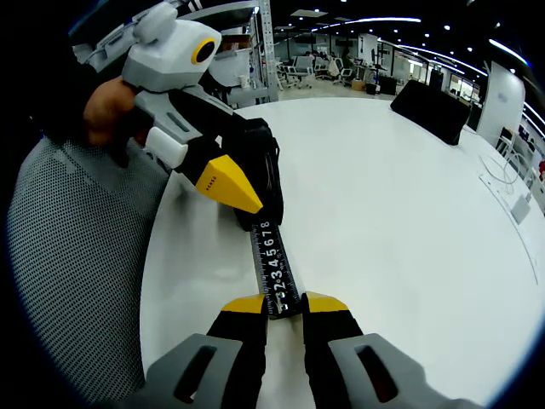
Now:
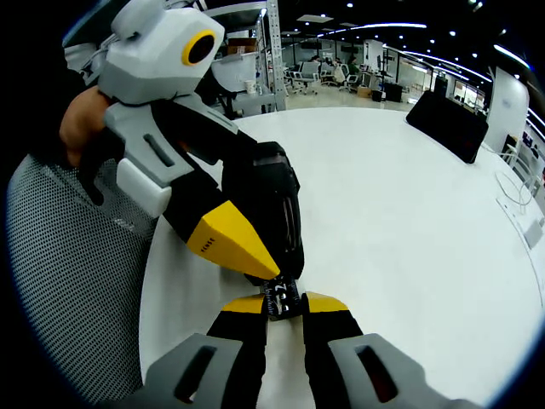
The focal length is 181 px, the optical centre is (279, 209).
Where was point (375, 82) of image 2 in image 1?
[370, 75]
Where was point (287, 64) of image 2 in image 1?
[281, 58]
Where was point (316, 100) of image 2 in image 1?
[310, 94]
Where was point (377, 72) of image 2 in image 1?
[371, 65]
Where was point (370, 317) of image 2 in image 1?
[348, 257]
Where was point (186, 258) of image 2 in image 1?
[190, 218]
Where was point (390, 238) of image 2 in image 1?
[364, 196]
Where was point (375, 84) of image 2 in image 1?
[369, 77]
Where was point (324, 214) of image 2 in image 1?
[307, 179]
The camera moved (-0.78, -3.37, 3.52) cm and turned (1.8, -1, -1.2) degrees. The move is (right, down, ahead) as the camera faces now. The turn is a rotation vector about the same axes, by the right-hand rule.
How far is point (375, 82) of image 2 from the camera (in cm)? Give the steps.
Match in image 1: (370, 75)
Lens distortion: too large to triangulate
Depth ≈ 334.1 cm
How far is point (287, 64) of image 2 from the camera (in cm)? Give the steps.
Match in image 1: (281, 58)
Lens distortion: too large to triangulate
Depth ≈ 388.9 cm
